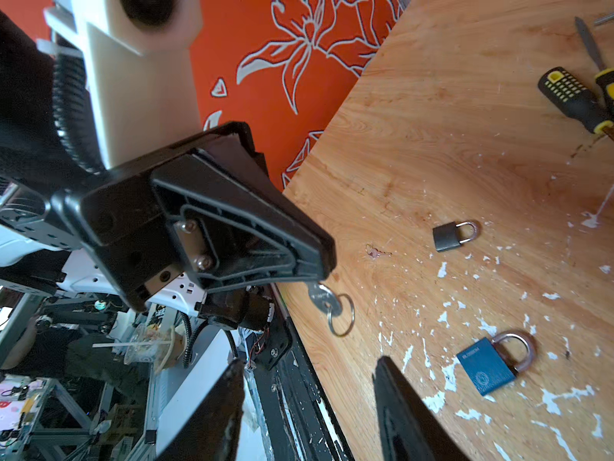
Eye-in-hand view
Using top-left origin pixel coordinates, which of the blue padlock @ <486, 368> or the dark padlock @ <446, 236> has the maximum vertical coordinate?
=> the blue padlock
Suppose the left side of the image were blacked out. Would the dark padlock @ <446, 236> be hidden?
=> no
